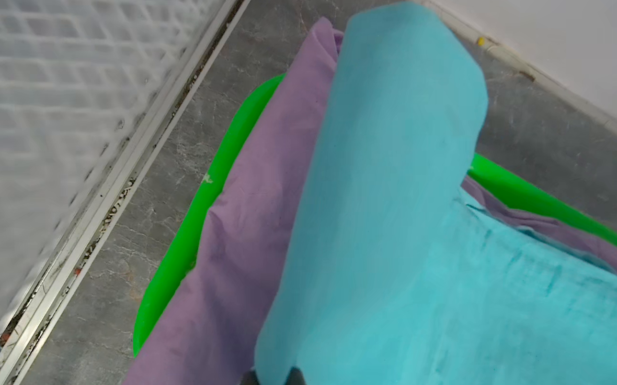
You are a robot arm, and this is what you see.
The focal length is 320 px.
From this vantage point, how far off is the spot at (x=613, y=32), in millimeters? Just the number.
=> 365
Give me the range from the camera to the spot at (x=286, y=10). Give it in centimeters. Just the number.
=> 36.4
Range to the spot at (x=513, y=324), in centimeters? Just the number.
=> 18.7
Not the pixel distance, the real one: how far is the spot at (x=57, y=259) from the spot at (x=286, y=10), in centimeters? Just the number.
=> 34.8
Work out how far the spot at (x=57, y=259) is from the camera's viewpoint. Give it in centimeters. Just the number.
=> 29.0
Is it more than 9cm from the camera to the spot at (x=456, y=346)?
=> yes
